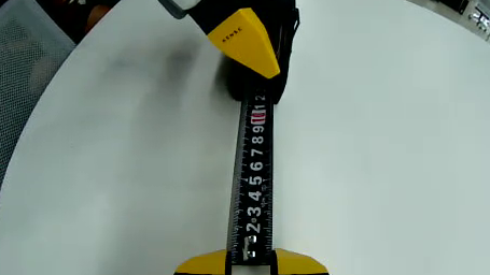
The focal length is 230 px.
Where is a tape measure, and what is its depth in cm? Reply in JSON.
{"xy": [249, 241], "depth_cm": 11.2}
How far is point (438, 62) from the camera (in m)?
0.24
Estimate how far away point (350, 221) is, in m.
0.14
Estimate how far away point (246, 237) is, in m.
0.11
